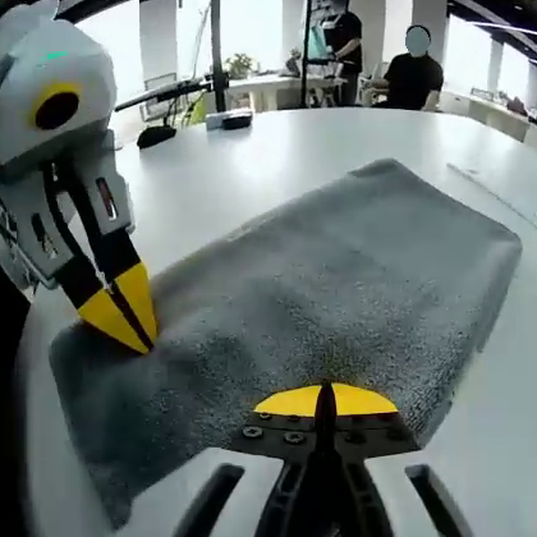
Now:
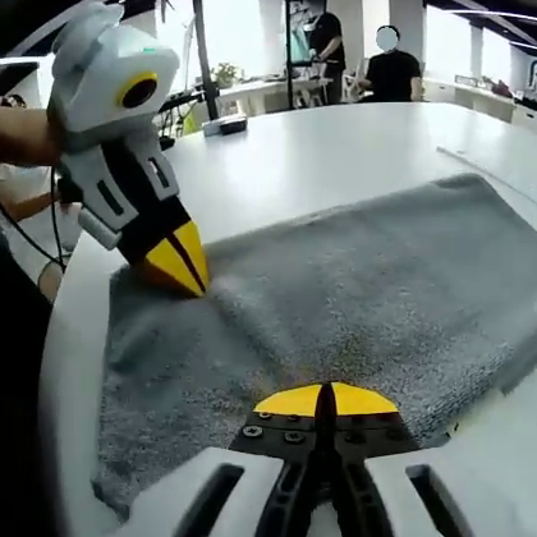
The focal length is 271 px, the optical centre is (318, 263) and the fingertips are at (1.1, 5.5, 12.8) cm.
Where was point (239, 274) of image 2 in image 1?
[221, 280]
